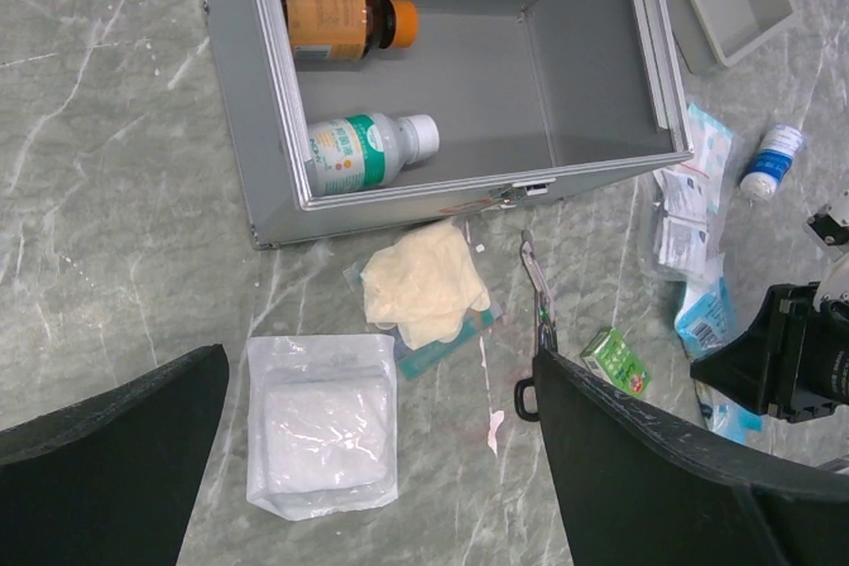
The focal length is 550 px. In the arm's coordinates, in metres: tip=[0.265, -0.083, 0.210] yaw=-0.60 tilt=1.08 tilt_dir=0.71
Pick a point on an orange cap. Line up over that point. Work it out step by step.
Orange cap: at (407, 19)
Going straight down, the gripper lands at: (250, 364)
Offset right in the image ≈ 0.079 m
Offset up in the image ≈ 0.218 m
Image right, in the arm's axes = (cos(yaw), sin(yaw)) = (cos(-0.60), sin(-0.60)) = (0.825, -0.565)
Image up, in the arm's axes = (-sin(yaw), cos(yaw)) = (0.565, 0.825)
Move = offset right * image right + offset up * image up = 0.079 * (0.825, -0.565) + 0.218 * (0.565, 0.825) = (0.188, 0.135) m
New position = tip + move = (0.265, -0.083) + (0.188, 0.135) = (0.453, 0.052) m
Length of the move = sqrt(0.188^2 + 0.135^2) = 0.231 m
Lined up before the move (within 0.02 m)? 0.231 >= 0.02, so no
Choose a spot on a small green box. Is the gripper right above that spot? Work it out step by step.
Small green box: at (608, 356)
Going straight down, the gripper lands at: (250, 364)
Offset right in the image ≈ 0.268 m
Offset up in the image ≈ 0.009 m
Image right, in the arm's axes = (cos(yaw), sin(yaw)) = (cos(-0.60), sin(-0.60)) = (0.825, -0.565)
Image up, in the arm's axes = (-sin(yaw), cos(yaw)) = (0.565, 0.825)
Move = offset right * image right + offset up * image up = 0.268 * (0.825, -0.565) + 0.009 * (0.565, 0.825) = (0.226, -0.144) m
New position = tip + move = (0.265, -0.083) + (0.226, -0.144) = (0.491, -0.227) m
Length of the move = sqrt(0.226^2 + (-0.144)^2) = 0.268 m
Lined up (within 0.02 m)? 0.268 >= 0.02, so no
